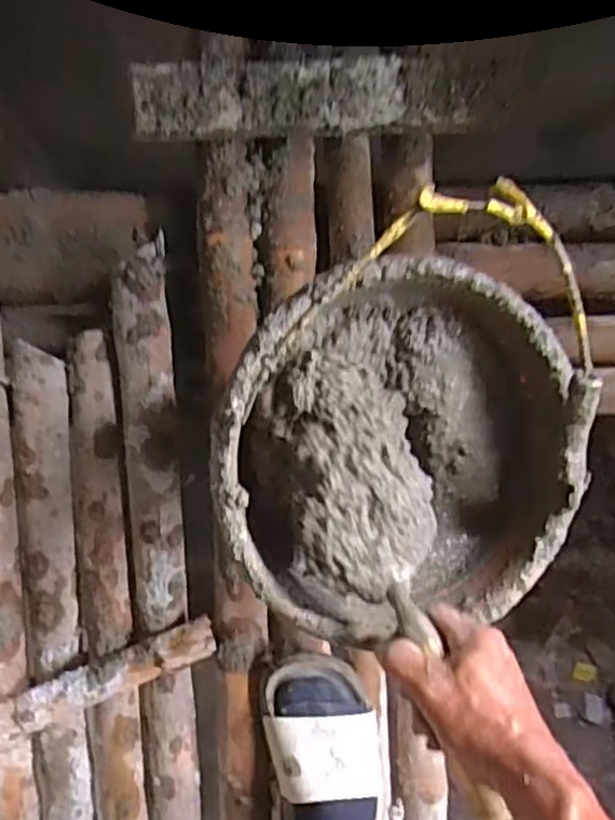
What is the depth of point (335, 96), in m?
0.643
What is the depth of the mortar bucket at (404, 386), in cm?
52.3
